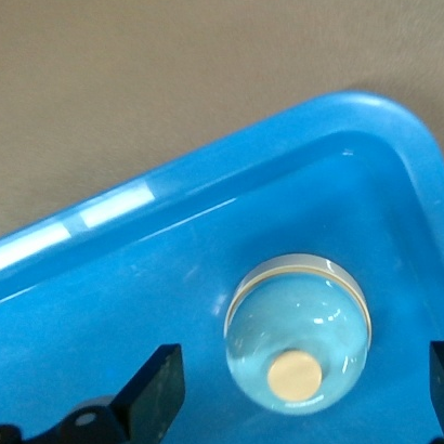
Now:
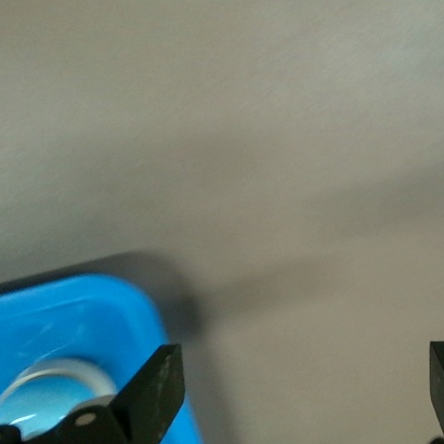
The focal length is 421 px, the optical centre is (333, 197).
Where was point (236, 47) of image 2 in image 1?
out of view
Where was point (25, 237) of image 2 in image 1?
[219, 86]
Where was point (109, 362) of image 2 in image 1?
[352, 258]
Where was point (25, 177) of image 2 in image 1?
out of view
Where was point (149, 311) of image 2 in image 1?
[428, 143]
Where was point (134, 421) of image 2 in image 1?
on the gripper
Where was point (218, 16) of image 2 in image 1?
out of view
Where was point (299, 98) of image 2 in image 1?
out of view
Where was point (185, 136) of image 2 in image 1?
out of view
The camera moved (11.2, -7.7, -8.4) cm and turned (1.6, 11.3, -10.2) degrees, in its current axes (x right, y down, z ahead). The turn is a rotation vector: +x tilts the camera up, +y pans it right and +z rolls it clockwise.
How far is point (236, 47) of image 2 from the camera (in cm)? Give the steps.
Same point in image 1: out of view, so can't triangulate
Estimated depth ≈ 25.3 cm
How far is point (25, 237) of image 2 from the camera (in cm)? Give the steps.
Same point in image 1: (219, 86)
Lens distortion: too large to triangulate
Estimated depth ≈ 25.0 cm
